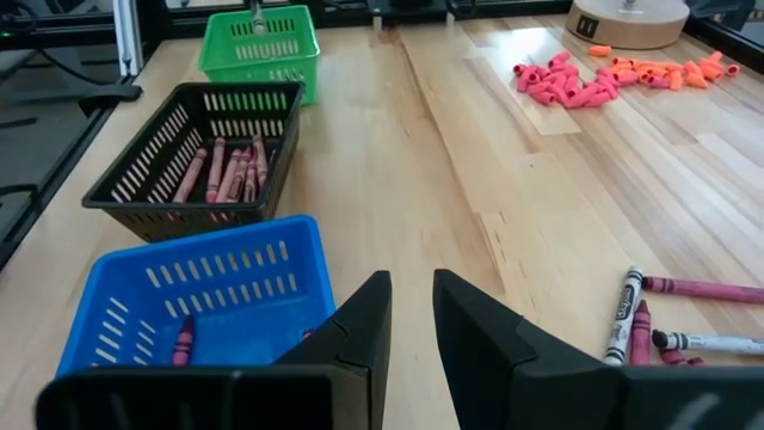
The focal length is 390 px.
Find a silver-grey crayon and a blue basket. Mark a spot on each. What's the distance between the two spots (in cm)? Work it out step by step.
Silver-grey crayon: at (633, 282), depth ~ 23.6 cm
Blue basket: at (240, 276), depth ~ 22.0 cm
Difference across the image ~ 23.4 cm
Depth difference = 23.6 - 22.0 = 1.6 cm
Straight-line distance = sqrt(difference across the image**2 + depth difference**2) = sqrt(23.4**2 + 1.6**2) = 23.5 cm
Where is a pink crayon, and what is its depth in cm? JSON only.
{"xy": [694, 288], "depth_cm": 23.4}
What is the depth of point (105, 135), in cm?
37.9
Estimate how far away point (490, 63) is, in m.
0.467
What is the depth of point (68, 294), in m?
0.247
